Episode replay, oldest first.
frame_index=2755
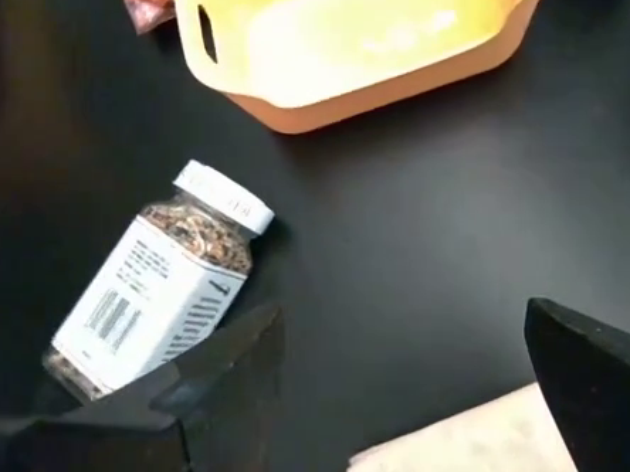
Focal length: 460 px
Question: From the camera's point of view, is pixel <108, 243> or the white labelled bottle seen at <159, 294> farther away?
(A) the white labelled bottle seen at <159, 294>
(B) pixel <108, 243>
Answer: B

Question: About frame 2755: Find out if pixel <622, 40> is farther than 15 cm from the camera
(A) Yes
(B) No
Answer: A

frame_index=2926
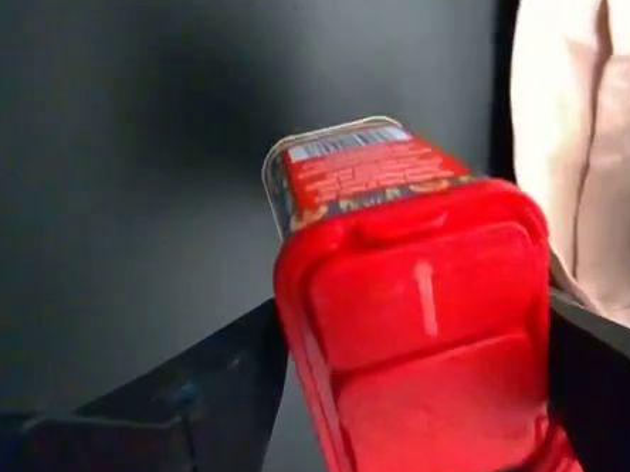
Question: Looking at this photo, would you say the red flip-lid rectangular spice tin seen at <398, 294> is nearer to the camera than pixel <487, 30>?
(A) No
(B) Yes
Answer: B

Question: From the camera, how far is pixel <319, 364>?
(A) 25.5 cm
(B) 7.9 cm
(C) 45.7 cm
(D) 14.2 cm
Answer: B

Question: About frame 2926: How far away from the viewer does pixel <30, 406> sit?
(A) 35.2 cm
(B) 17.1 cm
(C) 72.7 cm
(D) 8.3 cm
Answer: B

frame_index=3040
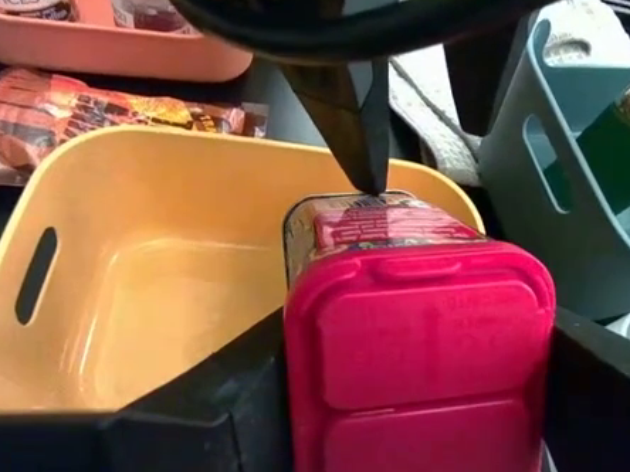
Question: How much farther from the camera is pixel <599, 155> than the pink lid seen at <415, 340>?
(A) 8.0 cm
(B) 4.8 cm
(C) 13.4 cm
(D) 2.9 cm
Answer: C

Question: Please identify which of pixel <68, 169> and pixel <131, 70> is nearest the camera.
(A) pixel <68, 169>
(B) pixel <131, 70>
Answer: A

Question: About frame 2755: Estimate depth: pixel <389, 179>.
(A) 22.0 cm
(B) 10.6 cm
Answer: A

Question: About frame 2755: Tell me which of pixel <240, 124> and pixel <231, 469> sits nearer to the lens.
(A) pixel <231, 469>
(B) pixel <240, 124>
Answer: A

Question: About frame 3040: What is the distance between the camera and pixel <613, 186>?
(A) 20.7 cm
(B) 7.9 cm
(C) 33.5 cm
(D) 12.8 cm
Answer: A

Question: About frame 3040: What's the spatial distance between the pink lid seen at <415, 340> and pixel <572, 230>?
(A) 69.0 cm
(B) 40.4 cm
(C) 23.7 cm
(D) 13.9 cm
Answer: D

